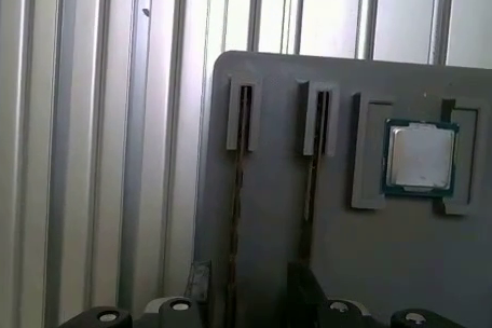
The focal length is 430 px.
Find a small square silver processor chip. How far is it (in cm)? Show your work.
Pixel: (419, 154)
Endpoints: (418, 194), (422, 122)
Apparent size = sqrt((422 - 418)^2 + (194 - 122)^2) = 72 px
Real size ≈ 3.6 cm
Depth = focal length * real size / apparent size = 430 * 3.6 / 72 = 21.5 cm
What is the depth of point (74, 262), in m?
0.229
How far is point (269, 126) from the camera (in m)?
0.214
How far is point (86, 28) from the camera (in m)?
0.221
